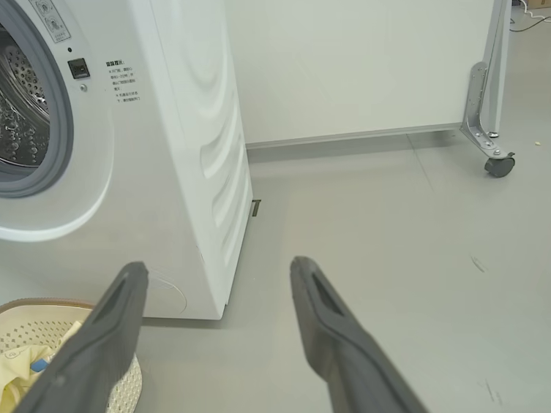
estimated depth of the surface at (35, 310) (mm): 559
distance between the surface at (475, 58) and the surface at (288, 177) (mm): 555
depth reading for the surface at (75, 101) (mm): 436
